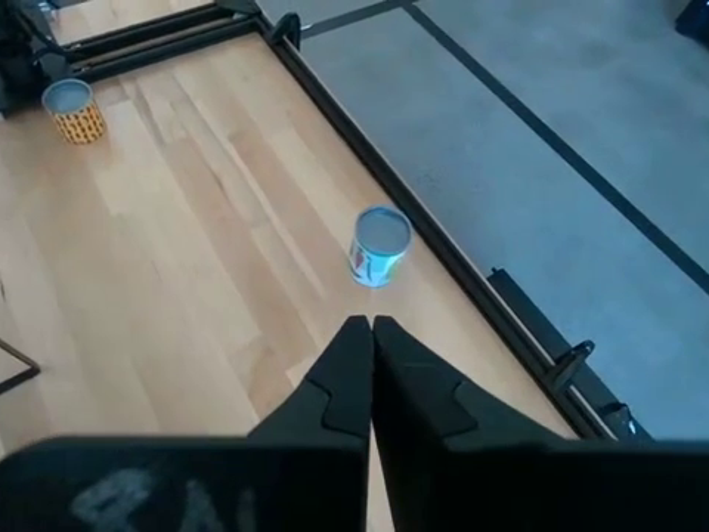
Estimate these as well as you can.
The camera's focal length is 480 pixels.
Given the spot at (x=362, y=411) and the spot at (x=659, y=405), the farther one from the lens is the spot at (x=659, y=405).
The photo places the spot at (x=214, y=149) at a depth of 2.2 feet.
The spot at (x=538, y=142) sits 6.6 feet from the camera.
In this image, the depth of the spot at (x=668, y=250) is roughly 6.0 feet.
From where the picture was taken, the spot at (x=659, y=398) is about 5.1 feet away.
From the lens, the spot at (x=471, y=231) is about 5.7 feet away.
